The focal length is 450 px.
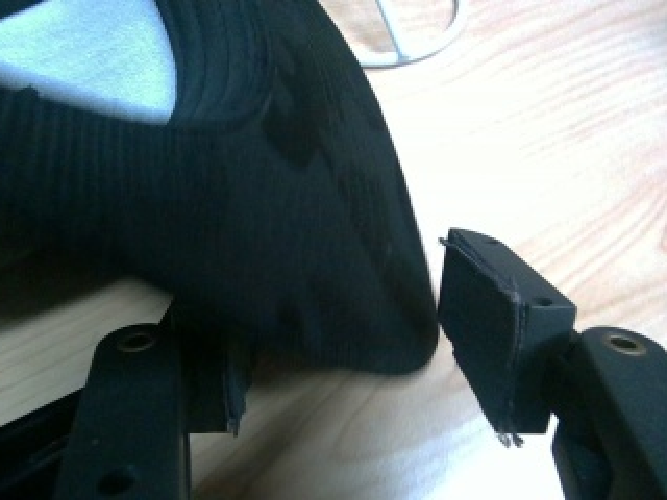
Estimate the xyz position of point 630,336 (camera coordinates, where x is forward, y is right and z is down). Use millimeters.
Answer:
(73, 47, 14)

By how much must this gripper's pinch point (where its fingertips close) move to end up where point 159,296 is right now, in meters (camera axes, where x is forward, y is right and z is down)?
(0.007, -0.052, 0.006)

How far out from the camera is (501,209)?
0.572 ft

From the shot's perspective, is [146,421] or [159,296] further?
[159,296]

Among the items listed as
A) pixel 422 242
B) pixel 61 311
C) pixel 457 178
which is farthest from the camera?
pixel 457 178

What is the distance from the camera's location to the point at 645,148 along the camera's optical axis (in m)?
0.207

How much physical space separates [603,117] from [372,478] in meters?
0.191

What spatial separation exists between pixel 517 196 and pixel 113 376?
160 mm

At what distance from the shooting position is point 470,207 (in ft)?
0.565

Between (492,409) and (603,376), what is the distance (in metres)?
0.022

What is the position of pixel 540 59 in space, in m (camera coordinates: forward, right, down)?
(0.229, 0.103, -0.095)

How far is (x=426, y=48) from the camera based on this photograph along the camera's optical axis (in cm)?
21.4

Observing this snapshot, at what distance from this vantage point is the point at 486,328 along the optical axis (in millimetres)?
83

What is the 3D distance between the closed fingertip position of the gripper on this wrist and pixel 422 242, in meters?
0.053

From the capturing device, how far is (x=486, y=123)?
19.8 cm

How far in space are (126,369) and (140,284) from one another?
0.063 m

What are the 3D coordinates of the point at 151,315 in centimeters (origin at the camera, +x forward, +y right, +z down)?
(11.4, -4.7, 1.7)

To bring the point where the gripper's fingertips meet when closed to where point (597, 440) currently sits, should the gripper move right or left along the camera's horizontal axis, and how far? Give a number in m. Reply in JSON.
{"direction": "right", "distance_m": 0.032}

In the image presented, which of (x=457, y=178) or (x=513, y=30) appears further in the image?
(x=513, y=30)

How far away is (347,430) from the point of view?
0.124 m

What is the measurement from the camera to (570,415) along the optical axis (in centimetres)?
7.0

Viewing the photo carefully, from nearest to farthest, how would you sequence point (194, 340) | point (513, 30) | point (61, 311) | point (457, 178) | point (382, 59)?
point (194, 340), point (61, 311), point (457, 178), point (382, 59), point (513, 30)

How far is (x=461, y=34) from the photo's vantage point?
228mm

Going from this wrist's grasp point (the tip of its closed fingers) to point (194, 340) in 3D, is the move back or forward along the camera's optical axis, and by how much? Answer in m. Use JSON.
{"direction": "back", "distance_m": 0.037}

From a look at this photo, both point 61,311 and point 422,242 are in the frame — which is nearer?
point 61,311

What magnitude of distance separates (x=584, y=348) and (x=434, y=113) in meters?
0.145
